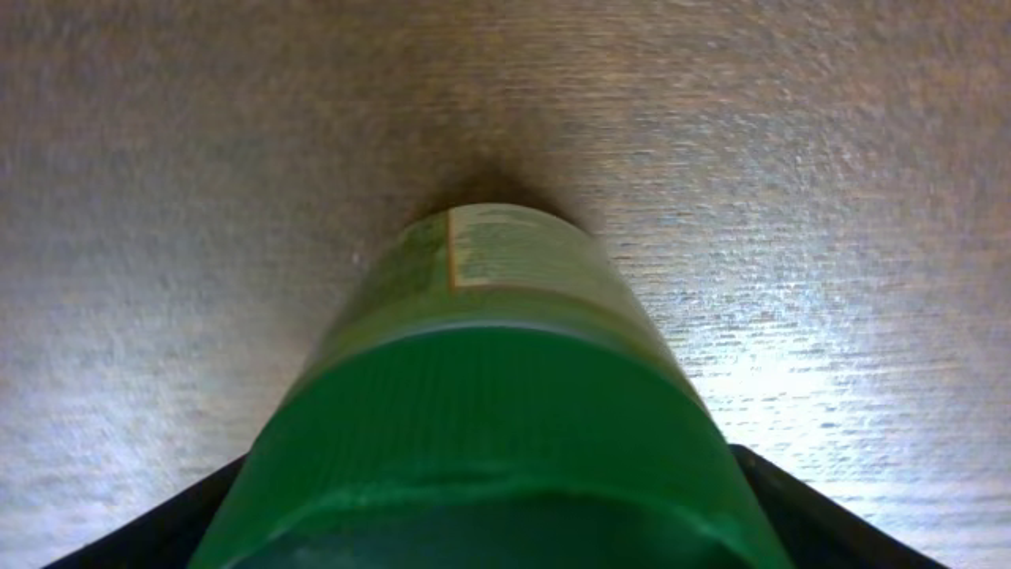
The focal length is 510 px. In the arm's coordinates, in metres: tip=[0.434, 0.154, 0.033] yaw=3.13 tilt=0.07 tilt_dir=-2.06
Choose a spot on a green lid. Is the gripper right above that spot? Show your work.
Green lid: at (503, 427)
Spot straight below the gripper: (496, 364)
Offset right in the picture ≈ 0.000 m
Offset up in the picture ≈ 0.033 m (as if seen from straight overhead; perspective puts the point's pixel below the landing spot)
Picture right, in the arm's axes = (cos(yaw), sin(yaw)) = (cos(3.13), sin(3.13)) = (-1.000, 0.012)
Picture up, in the arm's axes = (-sin(yaw), cos(yaw)) = (-0.012, -1.000)
Move = offset right × picture right + offset up × picture up = 0.000 × (-1.000, 0.012) + 0.033 × (-0.012, -1.000) = (0.000, -0.033) m
Goal = tip + move = (0.434, 0.154) + (0.000, -0.033) = (0.434, 0.121) m
Distance to move = √(0.000² + (-0.033)²) = 0.033 m
Lined up (within 0.02 m)? 0.033 ≥ 0.02, so no
